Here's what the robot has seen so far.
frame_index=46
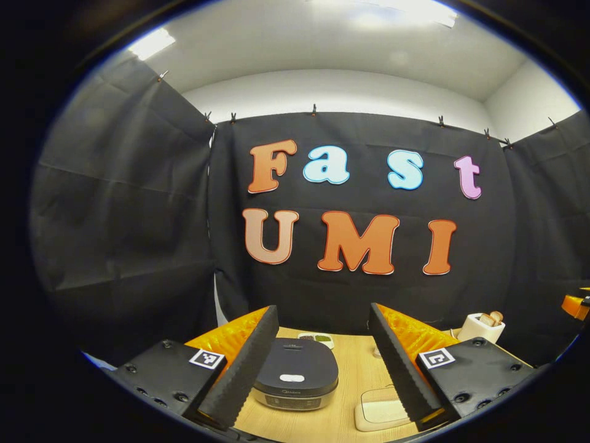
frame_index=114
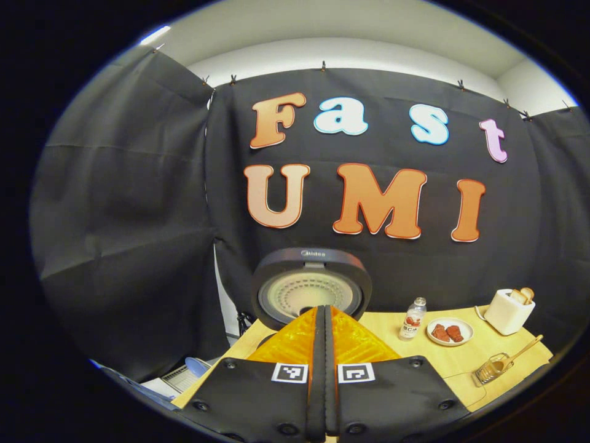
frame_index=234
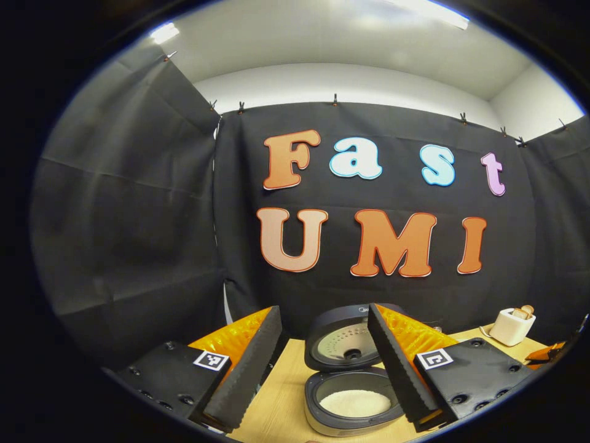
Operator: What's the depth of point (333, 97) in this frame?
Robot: 0.881 m
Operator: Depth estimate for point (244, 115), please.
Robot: 0.979 m
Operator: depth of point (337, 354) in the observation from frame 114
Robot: 0.076 m
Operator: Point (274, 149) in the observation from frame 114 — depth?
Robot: 0.833 m
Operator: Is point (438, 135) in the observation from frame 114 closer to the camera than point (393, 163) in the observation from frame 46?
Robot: yep
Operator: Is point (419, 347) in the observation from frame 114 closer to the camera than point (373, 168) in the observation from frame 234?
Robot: yep
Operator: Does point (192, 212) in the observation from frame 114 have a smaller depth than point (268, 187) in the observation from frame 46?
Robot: yep
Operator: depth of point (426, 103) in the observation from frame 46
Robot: 0.817 m
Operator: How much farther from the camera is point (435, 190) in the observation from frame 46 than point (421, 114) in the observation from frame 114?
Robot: 0.172 m
